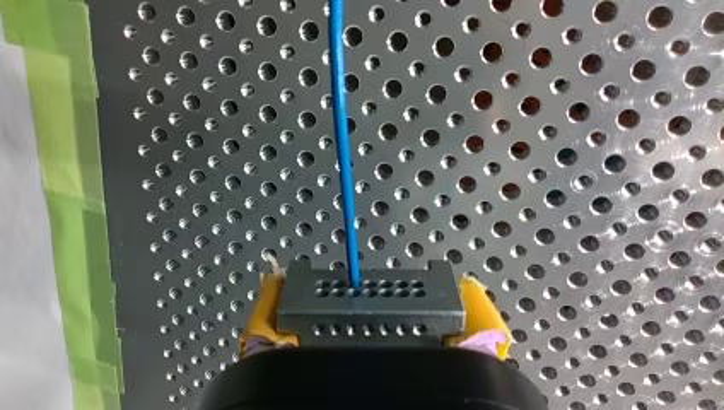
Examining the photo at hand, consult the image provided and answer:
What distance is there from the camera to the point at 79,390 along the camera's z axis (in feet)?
1.241

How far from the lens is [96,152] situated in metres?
0.284

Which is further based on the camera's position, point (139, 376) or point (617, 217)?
point (139, 376)

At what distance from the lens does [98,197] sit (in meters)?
0.297

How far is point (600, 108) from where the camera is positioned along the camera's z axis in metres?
0.217

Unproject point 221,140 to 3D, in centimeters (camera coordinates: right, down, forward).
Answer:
(-7.3, -4.0, 26.4)

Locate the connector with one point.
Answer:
(371, 303)

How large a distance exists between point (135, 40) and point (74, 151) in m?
0.079

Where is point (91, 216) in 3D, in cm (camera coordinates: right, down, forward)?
(-16.1, -0.2, 30.4)

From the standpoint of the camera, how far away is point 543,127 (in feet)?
0.753

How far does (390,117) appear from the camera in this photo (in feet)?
0.782

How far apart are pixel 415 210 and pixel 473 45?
0.084 metres

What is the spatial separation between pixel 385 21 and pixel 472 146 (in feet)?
0.227

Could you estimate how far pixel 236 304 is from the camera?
1.025 feet

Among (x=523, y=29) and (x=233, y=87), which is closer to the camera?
(x=523, y=29)

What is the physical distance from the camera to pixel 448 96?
22.9cm

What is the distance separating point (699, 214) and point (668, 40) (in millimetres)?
81

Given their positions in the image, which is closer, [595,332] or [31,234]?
[595,332]
